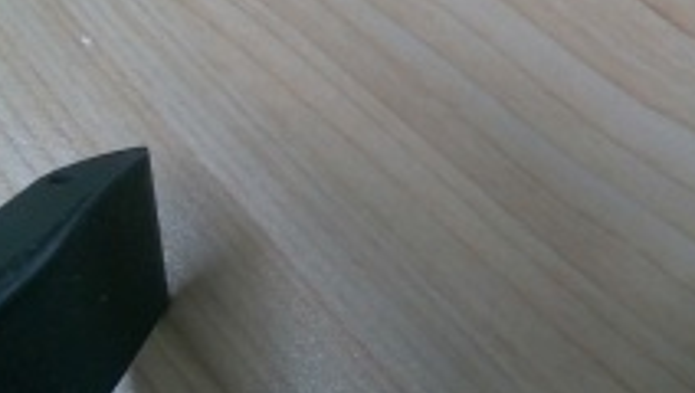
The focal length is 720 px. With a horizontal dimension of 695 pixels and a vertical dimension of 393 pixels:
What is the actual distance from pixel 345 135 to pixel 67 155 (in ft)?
0.131

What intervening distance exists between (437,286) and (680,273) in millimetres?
33

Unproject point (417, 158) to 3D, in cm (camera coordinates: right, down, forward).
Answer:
(1.0, -0.5, 10.2)

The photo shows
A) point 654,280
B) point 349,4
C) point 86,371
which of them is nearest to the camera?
point 86,371

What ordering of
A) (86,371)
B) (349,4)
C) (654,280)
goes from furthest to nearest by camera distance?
(349,4)
(654,280)
(86,371)

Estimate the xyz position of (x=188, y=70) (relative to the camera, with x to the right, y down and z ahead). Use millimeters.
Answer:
(-24, -19, 111)

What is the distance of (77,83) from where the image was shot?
0.112 metres

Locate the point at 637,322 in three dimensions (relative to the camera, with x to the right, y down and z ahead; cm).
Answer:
(3.8, 1.6, 9.0)

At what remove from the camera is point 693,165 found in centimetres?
9.7

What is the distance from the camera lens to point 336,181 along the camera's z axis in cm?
10.2

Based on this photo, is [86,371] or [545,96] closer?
[86,371]

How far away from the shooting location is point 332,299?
0.096m

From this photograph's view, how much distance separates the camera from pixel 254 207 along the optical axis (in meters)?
0.102

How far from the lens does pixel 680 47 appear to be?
104 mm

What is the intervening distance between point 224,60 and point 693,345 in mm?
78

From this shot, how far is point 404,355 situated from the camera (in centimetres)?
9.2

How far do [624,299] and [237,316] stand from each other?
0.050 meters

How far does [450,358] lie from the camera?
0.300 ft

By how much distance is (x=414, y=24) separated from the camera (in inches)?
4.35

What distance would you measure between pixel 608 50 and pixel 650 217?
0.028 meters

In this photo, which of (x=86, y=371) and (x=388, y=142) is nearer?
(x=86, y=371)
